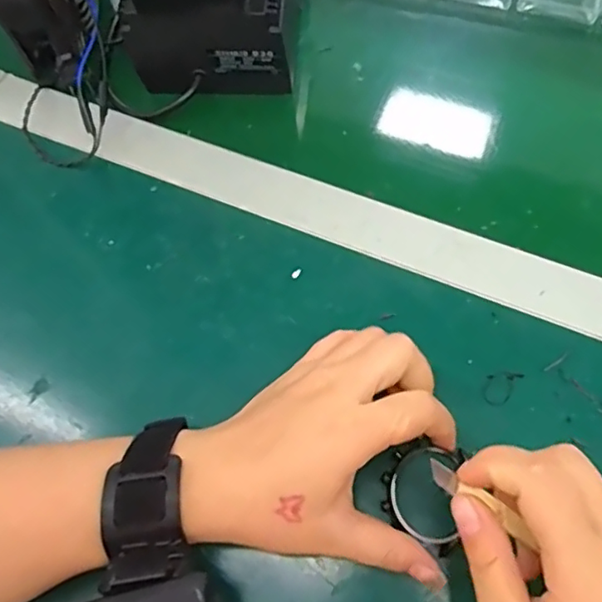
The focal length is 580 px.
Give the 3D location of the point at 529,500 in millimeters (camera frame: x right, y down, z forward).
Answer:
(88, 76, 223)

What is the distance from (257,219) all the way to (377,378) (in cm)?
15.5

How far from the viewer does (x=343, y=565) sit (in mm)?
303

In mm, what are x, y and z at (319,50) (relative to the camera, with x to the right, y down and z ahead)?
(16, -206, 459)

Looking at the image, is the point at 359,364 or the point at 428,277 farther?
the point at 428,277

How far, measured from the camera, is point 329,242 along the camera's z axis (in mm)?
374

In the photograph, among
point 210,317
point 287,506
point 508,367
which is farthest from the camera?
point 210,317

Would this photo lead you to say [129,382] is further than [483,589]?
Yes

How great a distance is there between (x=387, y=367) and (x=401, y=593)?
4.35 inches

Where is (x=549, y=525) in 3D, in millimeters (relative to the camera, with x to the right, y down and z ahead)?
(94, 84, 219)

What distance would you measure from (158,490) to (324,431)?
0.254 ft

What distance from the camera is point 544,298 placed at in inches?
13.52

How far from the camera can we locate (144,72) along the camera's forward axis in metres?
0.444

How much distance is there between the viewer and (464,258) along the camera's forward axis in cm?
35.7

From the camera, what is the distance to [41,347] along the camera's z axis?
1.234ft

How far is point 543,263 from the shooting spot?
35.0cm

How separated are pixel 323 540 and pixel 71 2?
42.1 centimetres

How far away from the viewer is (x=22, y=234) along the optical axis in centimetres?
40.6

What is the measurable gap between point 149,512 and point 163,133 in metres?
0.273

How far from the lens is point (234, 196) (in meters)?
0.404

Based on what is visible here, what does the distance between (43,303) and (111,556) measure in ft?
0.575

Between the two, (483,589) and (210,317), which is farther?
(210,317)

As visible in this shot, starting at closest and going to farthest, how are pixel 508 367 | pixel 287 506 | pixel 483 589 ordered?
pixel 483 589 → pixel 287 506 → pixel 508 367
